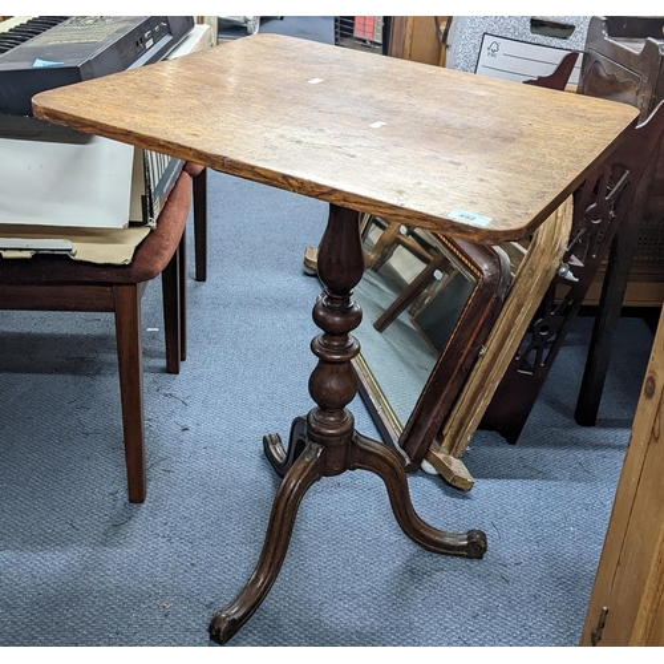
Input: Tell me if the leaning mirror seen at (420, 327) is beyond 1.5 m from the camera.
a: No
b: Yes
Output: b
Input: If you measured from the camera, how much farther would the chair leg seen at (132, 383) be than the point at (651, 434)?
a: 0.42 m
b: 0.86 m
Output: a
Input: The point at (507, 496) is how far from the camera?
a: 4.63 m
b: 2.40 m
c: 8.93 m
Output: b
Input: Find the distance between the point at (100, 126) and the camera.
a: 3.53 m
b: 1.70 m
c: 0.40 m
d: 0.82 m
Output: b
